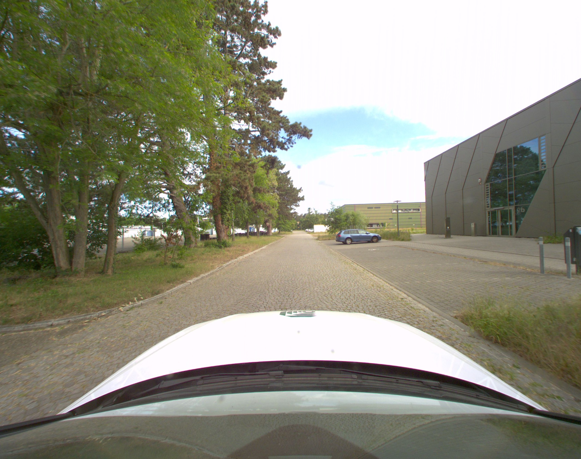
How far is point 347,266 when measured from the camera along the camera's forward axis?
916 cm

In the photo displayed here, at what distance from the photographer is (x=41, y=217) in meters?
6.34

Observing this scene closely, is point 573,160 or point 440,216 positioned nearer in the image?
point 573,160

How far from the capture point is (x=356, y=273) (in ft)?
25.6

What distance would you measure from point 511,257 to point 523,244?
5.57 m

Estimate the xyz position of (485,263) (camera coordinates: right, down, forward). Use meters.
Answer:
(7.50, 1.35, 8.56)

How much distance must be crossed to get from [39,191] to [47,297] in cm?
320

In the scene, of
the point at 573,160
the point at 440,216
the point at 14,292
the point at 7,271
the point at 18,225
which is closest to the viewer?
the point at 14,292

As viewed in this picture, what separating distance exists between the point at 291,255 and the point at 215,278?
6052 millimetres

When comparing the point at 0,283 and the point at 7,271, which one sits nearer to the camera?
the point at 0,283

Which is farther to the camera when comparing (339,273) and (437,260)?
(437,260)

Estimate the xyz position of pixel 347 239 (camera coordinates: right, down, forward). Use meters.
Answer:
(5.29, 1.05, 21.51)

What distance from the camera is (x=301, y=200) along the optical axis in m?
45.0

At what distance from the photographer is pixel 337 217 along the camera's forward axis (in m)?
32.3

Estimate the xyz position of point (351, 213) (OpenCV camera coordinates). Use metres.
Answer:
(17.78, -4.63, 68.41)

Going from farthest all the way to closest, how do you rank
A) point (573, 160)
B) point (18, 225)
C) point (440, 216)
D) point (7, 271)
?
point (440, 216), point (573, 160), point (18, 225), point (7, 271)

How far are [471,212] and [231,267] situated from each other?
24596 mm

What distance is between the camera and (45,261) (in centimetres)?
712

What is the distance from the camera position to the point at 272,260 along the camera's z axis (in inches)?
443

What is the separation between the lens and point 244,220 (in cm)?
3049

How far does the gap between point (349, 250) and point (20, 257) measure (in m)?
15.5

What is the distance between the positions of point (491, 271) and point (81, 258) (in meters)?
14.3

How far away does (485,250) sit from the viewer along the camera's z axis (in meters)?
12.0
